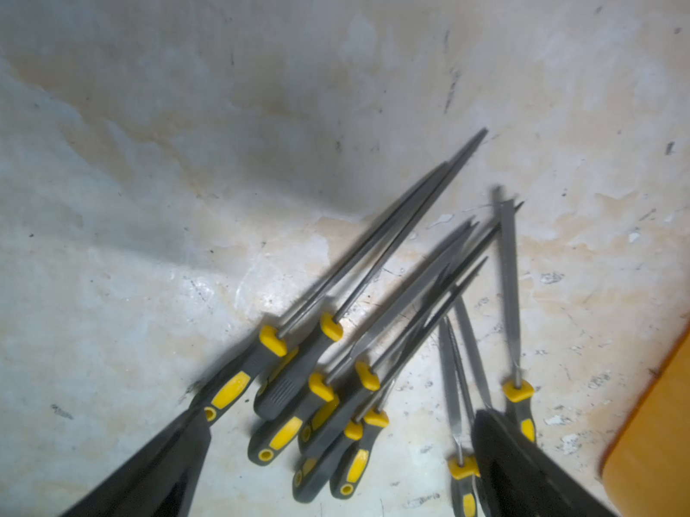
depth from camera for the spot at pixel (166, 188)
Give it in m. 0.128 m, roughly.
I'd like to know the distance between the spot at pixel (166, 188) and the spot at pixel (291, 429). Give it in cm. Just about 13.4 cm.
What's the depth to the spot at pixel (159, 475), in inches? About 2.8 in from the camera.
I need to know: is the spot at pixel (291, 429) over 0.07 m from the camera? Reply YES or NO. YES
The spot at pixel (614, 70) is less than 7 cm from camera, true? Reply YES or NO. NO
